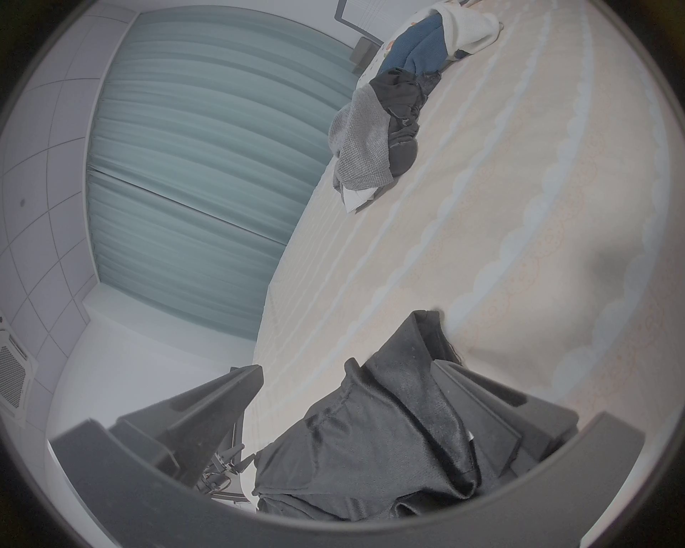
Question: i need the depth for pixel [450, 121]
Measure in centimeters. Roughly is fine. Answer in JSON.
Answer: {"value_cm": 18}

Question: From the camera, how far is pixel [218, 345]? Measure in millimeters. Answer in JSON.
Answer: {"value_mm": 1930}

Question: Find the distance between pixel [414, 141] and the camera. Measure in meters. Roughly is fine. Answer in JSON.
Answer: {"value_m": 0.23}

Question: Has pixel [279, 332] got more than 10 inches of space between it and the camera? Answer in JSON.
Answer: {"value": true}

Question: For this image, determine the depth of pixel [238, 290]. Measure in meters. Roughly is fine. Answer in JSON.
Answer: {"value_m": 1.86}

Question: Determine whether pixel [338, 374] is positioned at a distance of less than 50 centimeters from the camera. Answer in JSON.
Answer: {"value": true}

